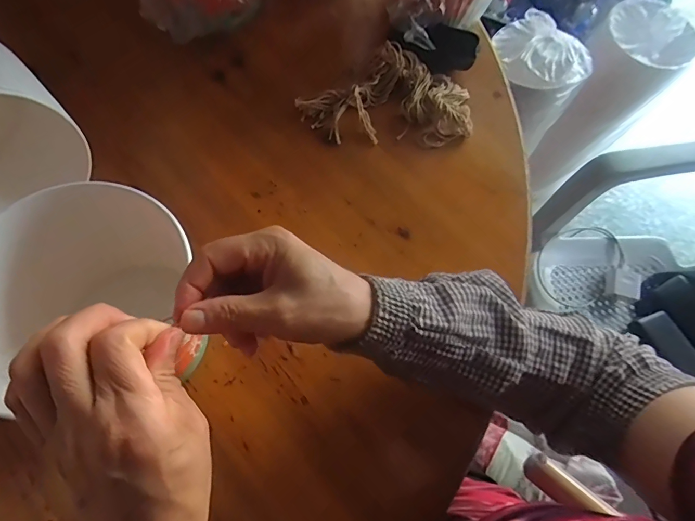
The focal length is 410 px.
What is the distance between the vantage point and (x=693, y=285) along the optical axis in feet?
2.788

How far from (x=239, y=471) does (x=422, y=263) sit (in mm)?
258

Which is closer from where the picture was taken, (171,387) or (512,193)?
(171,387)

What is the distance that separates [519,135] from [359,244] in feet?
0.767

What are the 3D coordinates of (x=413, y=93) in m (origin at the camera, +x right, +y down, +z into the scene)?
(0.074, -0.194, 0.492)

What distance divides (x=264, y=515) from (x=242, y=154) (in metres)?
0.359

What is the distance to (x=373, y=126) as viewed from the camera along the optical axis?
48.5 cm

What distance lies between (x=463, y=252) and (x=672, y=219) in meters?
1.316

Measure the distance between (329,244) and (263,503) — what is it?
0.798 feet

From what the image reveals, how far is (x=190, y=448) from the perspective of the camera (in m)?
0.186

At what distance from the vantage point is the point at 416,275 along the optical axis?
0.425 metres

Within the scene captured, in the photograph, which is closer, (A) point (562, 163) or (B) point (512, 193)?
(B) point (512, 193)

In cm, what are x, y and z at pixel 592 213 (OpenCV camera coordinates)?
(77.4, -14.9, 141.3)

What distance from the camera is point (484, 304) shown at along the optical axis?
29.6cm

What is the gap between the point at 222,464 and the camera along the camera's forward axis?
1.125ft

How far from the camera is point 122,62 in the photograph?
49.9 cm

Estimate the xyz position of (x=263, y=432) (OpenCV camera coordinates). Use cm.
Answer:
(-7.5, 15.1, 35.9)

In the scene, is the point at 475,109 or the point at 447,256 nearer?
the point at 447,256

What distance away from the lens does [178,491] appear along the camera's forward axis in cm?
17.7

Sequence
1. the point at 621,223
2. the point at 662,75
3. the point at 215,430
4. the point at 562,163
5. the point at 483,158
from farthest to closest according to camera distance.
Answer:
the point at 621,223 > the point at 562,163 > the point at 662,75 > the point at 483,158 > the point at 215,430

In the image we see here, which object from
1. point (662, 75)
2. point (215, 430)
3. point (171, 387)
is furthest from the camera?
point (662, 75)

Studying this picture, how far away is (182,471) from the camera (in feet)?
0.584

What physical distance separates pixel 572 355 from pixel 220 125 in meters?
0.419
